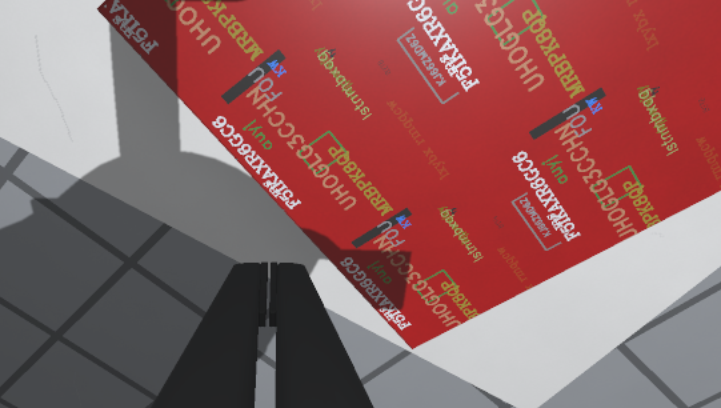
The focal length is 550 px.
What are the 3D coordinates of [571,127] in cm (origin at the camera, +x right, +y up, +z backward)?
(5.4, 2.0, -15.0)

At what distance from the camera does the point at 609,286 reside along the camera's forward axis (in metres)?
0.231

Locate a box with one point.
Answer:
[491, 63]

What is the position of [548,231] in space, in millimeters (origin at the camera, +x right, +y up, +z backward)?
(53, -8, -166)

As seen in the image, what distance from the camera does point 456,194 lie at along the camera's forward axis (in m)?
0.158

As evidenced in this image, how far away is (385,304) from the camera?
6.94 inches

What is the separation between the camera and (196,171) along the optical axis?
194 mm

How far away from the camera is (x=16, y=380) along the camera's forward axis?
0.243 meters

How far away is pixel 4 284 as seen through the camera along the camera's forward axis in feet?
0.705

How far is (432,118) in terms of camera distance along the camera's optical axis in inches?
5.74

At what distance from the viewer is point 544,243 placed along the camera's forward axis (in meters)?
0.168
